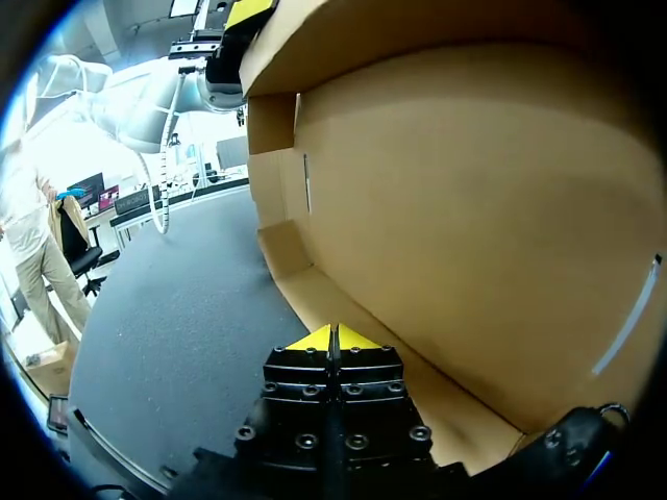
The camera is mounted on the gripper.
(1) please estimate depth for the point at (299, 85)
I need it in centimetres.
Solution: 10.4cm, roughly.
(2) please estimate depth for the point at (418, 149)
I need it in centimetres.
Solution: 7.0cm, roughly.
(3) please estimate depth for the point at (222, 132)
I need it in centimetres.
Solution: 224.4cm, roughly.
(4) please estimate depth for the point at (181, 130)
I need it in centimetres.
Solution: 156.2cm, roughly.
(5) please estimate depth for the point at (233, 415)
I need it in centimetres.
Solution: 6.8cm, roughly.
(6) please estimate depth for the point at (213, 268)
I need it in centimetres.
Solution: 18.7cm, roughly.
